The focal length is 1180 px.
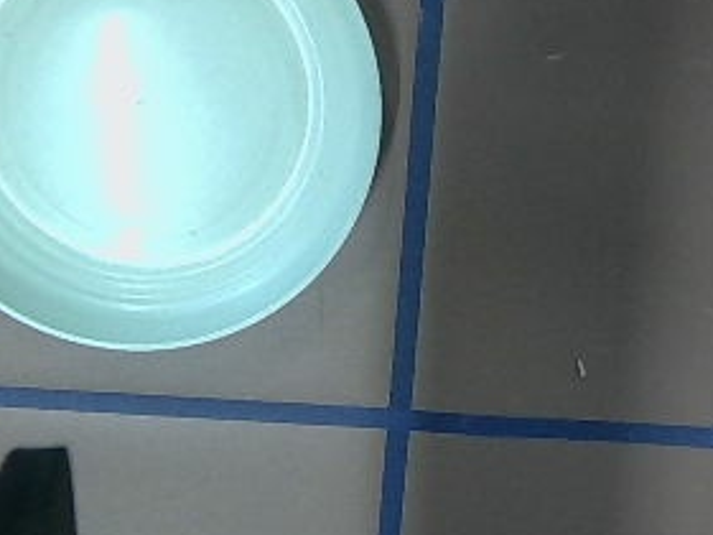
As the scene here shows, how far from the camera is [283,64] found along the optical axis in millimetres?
475

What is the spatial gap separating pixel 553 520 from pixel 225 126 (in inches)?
8.86

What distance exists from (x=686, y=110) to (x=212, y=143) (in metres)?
0.196

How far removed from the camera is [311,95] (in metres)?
0.478

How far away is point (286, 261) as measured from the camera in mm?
492

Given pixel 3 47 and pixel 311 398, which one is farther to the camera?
pixel 311 398

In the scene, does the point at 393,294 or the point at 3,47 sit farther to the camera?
the point at 393,294

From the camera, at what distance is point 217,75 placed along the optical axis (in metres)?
0.477

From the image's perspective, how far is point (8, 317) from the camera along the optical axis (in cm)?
50.7

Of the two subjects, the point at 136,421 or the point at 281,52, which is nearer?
the point at 281,52

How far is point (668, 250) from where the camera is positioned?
499 millimetres

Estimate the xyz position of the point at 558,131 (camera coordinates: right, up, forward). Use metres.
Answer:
(0.084, 0.057, 0.487)

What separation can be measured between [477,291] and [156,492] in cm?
16.7

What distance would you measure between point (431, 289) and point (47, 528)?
1.233 feet

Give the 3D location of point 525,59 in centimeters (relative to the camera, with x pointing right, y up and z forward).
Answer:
(6.9, 8.5, 48.0)

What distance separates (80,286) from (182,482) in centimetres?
9.9

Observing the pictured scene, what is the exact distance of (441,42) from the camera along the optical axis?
478 millimetres

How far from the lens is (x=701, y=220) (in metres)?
0.496

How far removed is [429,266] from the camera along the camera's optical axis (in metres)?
0.501

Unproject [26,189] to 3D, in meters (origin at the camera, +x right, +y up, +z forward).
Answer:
(-0.138, 0.032, 0.488)

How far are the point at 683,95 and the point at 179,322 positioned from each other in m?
0.229
